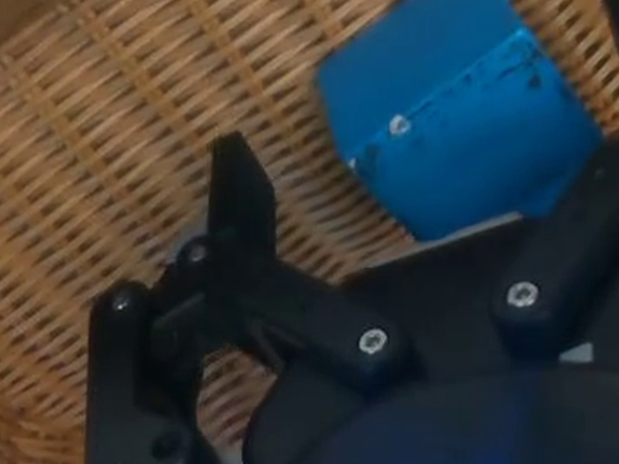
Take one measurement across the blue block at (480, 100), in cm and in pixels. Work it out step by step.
Physical span ≈ 4.9 cm
Edges: (365, 184), (544, 55)
Span in pixels = √((544 - 365)² + (184 - 55)²) = 221 px
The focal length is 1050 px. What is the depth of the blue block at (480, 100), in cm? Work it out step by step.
Distance = focal length × physical span / span in pixels = 1050 × 4.9 / 221 = 23.3 cm
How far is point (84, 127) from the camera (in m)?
0.293
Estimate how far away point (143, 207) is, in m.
0.305
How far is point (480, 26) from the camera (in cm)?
23.7
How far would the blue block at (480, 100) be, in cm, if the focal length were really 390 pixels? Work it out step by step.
Distance = focal length × physical span / span in pixels = 390 × 4.9 / 221 = 8.6 cm
